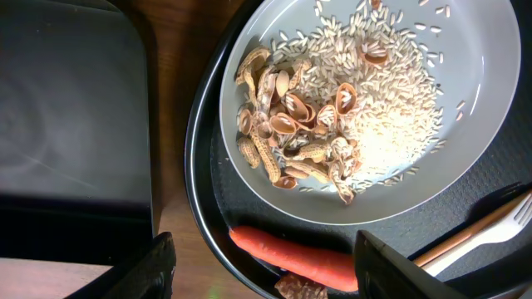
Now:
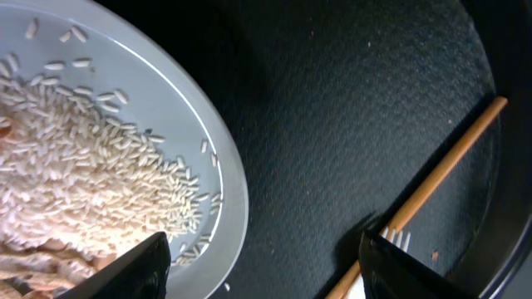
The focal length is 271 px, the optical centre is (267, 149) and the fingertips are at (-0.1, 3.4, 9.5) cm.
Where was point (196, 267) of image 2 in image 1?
[394, 190]
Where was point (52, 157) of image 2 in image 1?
[395, 84]
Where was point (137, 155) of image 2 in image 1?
[425, 99]
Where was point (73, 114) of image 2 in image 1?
[412, 60]
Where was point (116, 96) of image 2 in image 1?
[438, 57]
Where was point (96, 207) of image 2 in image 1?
[394, 125]
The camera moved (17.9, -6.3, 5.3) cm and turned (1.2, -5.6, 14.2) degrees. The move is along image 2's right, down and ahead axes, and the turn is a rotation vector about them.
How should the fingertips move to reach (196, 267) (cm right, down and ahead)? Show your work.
In image 1: (394, 190)
Lens distortion: small
Without the rotation = (394, 190) rotated by (-1.2, 5.6, -14.2) degrees = (435, 160)
Parallax in x = 435 - 196 = 239 px
Pixels from centre = 435 - 267 = 168 px
Depth = (focal length × move right - pixels from centre × move ahead) / parallax = (271 × 17.9 - 168 × 5.3) / 239 = (4850.9 - 890.4) / 239 = 3960.5 / 239 = 16.6 cm
Right of the camera = (x - centre x) × depth / focal length = (196 - 267) × 16.6 / 271 = -4.3 cm
Down from the camera = (y - centre y) × depth / focal length = (267 - 149) × 16.6 / 271 = 7.2 cm
Offset = (right, down, depth) - fingertips = (-4.3, 7.2, 16.6) - (-0.1, 3.4, 9.5) = (-4.2, 3.8, 7.1) cm
Would closing now pinch that exact spot? no
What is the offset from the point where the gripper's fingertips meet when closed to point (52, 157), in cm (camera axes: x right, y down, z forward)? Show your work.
In image 1: (395, 84)
Lens distortion: small
Without the rotation = (395, 84) rotated by (-1.2, 5.6, -14.2) degrees = (407, 53)
Parallax in x = 407 - 52 = 355 px
Pixels from centre = 407 - 267 = 140 px
Depth = (focal length × move right - pixels from centre × move ahead) / parallax = (271 × 17.9 - 140 × 5.3) / 355 = (4850.9 - 742) / 355 = 4108.9 / 355 = 11.6 cm
Right of the camera = (x - centre x) × depth / focal length = (52 - 267) × 11.6 / 271 = -9.2 cm
Down from the camera = (y - centre y) × depth / focal length = (157 - 149) × 11.6 / 271 = 0.3 cm
Offset = (right, down, depth) - fingertips = (-9.2, 0.3, 11.6) - (-0.1, 3.4, 9.5) = (-9.1, -3.1, 2.1) cm
Would closing now pinch that exact spot? no
